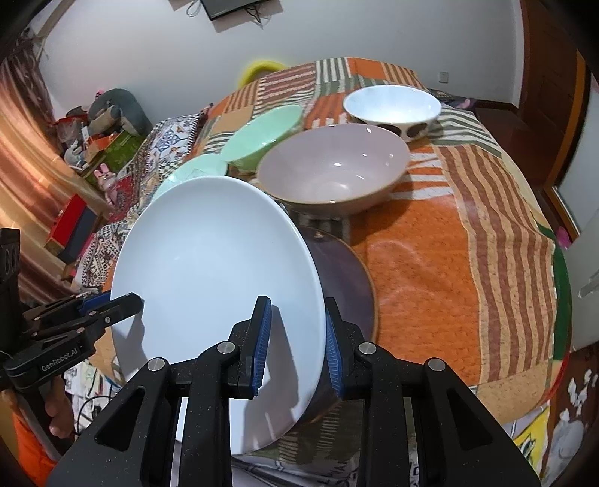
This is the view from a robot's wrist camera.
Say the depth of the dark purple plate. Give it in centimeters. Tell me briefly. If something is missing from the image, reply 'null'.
Looks like 17.7 cm.

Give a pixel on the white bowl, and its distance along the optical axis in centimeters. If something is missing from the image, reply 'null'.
<393, 105>, 29.8 cm

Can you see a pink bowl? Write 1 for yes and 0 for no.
1

